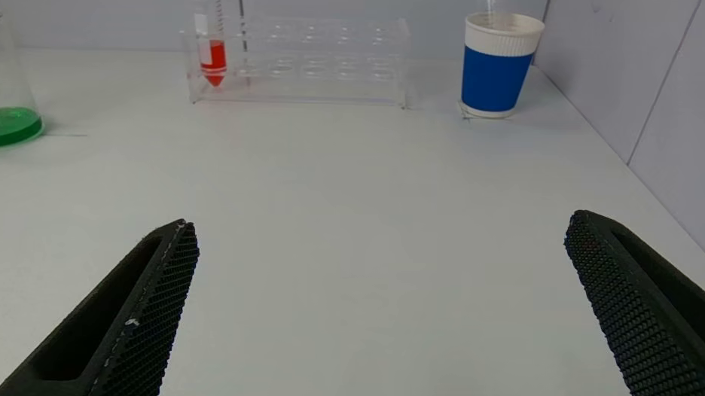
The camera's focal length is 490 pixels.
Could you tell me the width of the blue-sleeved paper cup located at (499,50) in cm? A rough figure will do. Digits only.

6

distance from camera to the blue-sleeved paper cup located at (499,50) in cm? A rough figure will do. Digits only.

47

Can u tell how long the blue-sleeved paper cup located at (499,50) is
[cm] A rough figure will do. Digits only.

9

